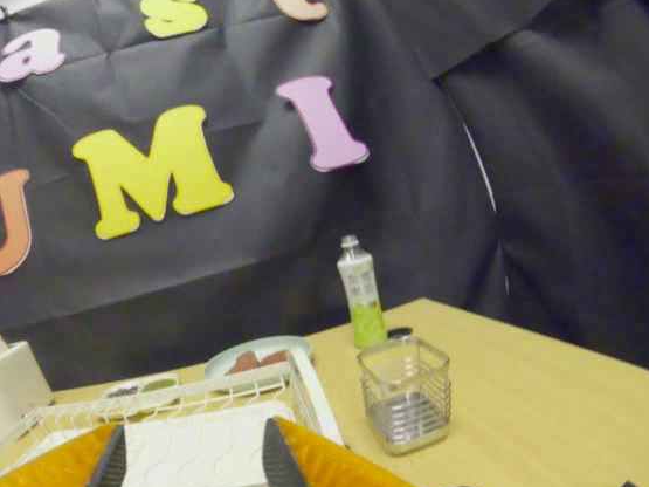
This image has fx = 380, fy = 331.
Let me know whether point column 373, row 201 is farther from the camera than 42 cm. Yes
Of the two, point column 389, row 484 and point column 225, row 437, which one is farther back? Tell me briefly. point column 225, row 437
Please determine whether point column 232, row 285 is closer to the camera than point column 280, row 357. No
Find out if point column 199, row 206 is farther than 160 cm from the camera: No
